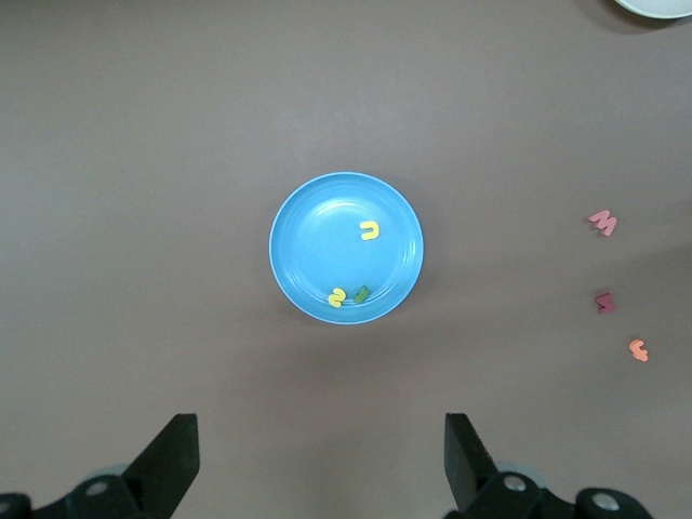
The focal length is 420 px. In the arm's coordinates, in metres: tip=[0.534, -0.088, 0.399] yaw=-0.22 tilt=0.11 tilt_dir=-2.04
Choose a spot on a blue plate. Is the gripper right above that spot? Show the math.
Blue plate: at (320, 254)
Where the gripper would land: (349, 253)
Offset right in the image: about -0.038 m
Offset up in the image: about 0.001 m
Image right, in the arm's axes = (cos(yaw), sin(yaw)) = (cos(-0.22), sin(-0.22)) = (0.976, -0.218)
Image up, in the arm's axes = (-sin(yaw), cos(yaw)) = (0.218, 0.976)
Move = offset right * image right + offset up * image up = -0.038 * (0.976, -0.218) + 0.001 * (0.218, 0.976) = (-0.037, 0.009) m
Target = tip + move = (0.534, -0.088) + (-0.037, 0.009) = (0.497, -0.079) m
Distance to move = sqrt((-0.037)^2 + 0.009^2) = 0.038 m
Lined up (within 0.02 m)? 0.038 >= 0.02, so no
